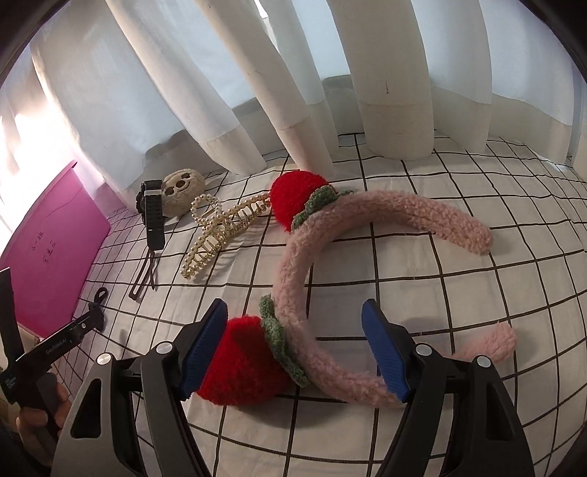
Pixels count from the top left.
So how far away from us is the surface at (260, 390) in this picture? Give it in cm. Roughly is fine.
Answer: about 10 cm
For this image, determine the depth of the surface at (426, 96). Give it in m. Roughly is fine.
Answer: about 0.16 m
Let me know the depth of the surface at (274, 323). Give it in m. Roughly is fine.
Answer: about 0.10 m
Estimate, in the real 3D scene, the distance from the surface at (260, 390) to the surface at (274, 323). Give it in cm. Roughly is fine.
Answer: about 4 cm
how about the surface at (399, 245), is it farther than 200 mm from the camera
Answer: no
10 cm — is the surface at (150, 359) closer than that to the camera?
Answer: yes
